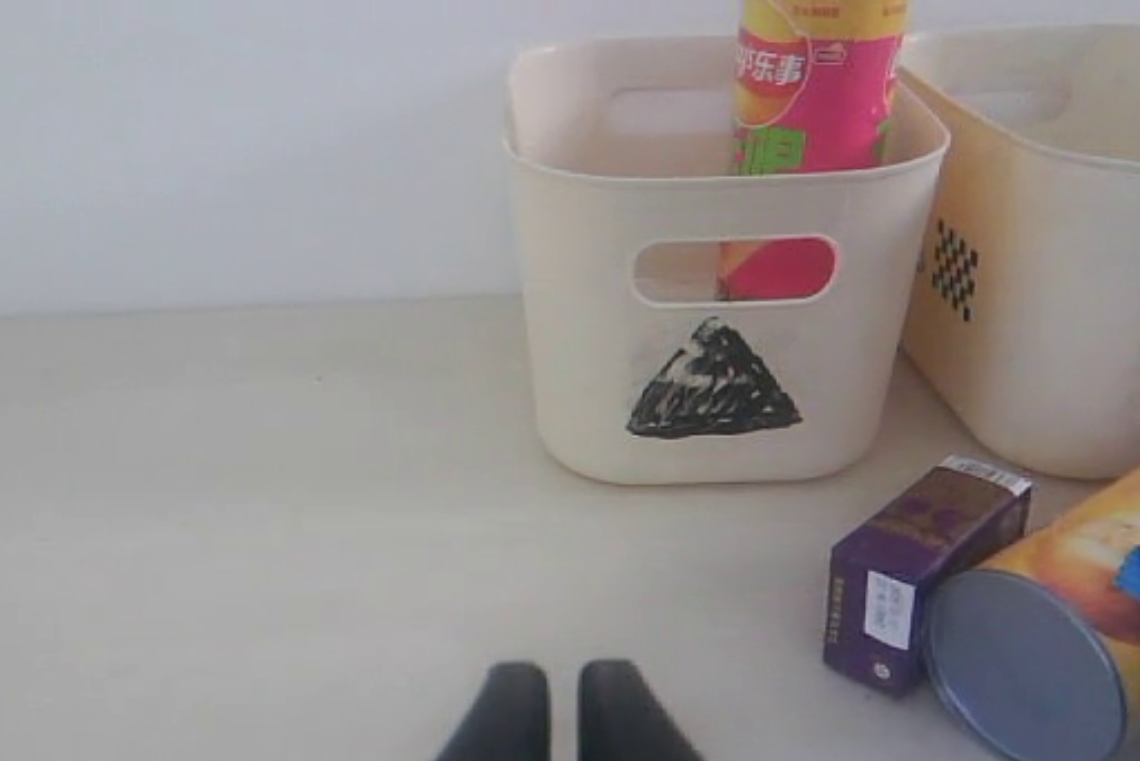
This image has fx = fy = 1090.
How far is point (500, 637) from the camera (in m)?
0.413
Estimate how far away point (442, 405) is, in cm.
56.7
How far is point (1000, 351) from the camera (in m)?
0.475
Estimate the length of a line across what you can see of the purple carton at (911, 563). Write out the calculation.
Physical size ≈ 9.6 cm
Edges: (836, 672), (981, 463)
Size in pixels = √((981 − 836)² + (672 − 463)²) = 254 px
